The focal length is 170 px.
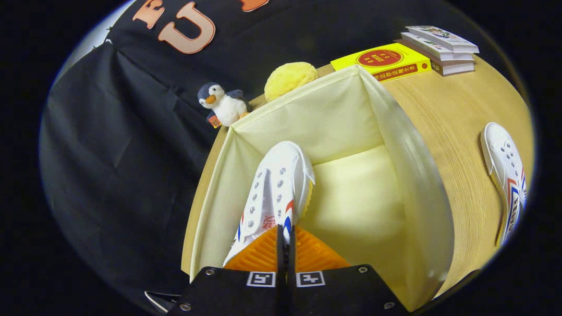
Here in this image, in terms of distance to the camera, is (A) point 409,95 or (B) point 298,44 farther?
(B) point 298,44

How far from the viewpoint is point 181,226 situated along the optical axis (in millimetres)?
790

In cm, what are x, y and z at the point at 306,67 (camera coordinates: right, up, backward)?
(6.5, 27.4, -38.7)

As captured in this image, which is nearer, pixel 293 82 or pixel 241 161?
pixel 241 161

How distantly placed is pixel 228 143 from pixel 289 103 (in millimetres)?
99

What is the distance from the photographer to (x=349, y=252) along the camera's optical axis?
0.174 m

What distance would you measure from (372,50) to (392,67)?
171 mm

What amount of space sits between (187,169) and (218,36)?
32.12 inches

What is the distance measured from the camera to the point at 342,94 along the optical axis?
0.540ft

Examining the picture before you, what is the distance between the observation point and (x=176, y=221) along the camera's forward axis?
77.6 centimetres

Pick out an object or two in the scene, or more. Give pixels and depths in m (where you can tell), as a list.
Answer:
- light wood table (462, 113)
- white canvas shoe (276, 192)
- open storage box (417, 171): 0.078 m

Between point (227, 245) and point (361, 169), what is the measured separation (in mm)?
217

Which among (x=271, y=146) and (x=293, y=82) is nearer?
(x=271, y=146)

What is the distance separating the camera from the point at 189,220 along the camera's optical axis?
0.456 m

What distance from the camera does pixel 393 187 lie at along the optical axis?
0.630 feet

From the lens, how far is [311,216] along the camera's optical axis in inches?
9.49

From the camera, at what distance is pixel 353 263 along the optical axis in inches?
6.33

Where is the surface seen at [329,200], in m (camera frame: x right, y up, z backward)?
(0.072, -0.073, -0.240)
